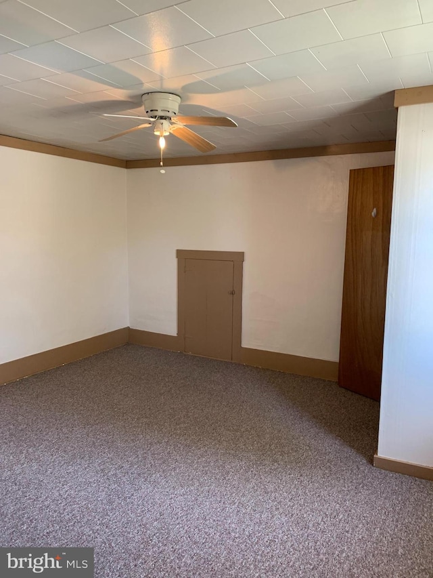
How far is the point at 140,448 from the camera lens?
301 centimetres

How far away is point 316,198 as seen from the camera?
4.34 metres

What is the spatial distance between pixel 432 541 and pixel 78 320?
13.3ft

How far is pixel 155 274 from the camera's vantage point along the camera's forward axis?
5.45 metres

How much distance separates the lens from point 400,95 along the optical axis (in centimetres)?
248

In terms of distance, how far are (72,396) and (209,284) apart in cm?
202

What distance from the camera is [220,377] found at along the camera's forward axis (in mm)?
4488

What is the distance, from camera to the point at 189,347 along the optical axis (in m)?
5.28

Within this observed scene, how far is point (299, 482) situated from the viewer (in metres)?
2.64

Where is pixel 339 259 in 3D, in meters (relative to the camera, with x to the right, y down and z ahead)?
(1.28, -0.31, 4.27)

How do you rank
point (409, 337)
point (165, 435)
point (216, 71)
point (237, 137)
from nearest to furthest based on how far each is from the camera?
point (216, 71), point (409, 337), point (165, 435), point (237, 137)

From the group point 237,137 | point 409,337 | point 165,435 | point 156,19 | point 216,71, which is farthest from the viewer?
point 237,137

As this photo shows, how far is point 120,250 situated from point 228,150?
200cm

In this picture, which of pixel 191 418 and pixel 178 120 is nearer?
pixel 178 120

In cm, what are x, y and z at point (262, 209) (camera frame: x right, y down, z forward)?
(52, -89, 464)

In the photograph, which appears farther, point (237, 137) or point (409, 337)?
point (237, 137)

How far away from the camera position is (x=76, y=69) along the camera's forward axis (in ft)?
7.16

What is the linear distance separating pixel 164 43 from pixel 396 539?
2716 millimetres

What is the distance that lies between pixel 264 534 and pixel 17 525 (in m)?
1.32

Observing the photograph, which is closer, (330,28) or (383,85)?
(330,28)

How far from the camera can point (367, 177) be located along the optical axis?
3.85 m

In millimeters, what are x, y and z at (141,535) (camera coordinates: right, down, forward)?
(-394, 1287, 2148)

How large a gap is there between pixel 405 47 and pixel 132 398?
3.35 m
